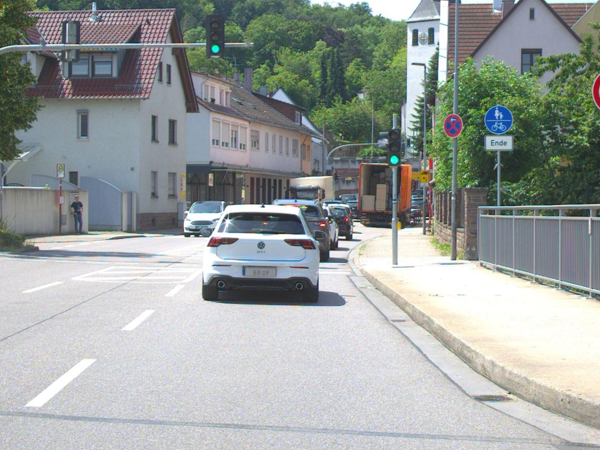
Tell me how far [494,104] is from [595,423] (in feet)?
69.2

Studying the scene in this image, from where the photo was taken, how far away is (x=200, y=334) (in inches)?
620

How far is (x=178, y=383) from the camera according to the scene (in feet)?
38.1

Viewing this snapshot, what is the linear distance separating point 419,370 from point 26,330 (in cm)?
528

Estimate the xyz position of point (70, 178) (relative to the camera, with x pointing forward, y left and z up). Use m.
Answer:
(65.21, 10.43, 2.09)

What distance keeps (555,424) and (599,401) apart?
33cm

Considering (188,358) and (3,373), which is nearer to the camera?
(3,373)

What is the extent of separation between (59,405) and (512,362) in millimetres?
3908

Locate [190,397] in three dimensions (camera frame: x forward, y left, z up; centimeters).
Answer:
(1079, 82, -129)

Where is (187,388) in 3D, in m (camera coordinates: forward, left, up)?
(11.37, 0.89, -1.29)

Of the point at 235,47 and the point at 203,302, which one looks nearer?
the point at 203,302

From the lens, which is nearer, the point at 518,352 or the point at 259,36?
the point at 518,352

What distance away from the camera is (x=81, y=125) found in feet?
243

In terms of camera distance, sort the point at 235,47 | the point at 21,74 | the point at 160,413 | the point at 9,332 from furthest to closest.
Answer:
the point at 21,74 > the point at 235,47 > the point at 9,332 > the point at 160,413

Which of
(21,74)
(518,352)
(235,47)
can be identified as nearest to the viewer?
(518,352)

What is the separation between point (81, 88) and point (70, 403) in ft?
211

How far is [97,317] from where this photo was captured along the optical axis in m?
17.8

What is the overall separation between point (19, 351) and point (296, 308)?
7036mm

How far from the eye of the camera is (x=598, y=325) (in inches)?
612

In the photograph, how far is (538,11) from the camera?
6729cm

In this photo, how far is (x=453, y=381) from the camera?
1192cm

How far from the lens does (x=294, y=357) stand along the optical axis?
13707 mm

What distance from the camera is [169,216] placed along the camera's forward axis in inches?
2997
